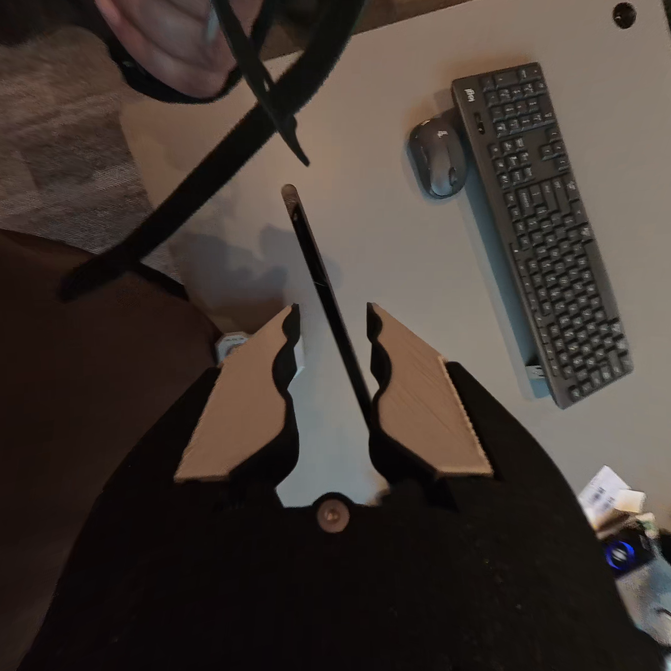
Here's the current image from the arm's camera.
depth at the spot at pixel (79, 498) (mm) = 143
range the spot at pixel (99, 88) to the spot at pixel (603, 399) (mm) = 1714
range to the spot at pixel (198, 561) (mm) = 46
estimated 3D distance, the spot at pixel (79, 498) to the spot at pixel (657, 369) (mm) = 668
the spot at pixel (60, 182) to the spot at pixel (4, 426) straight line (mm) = 1376
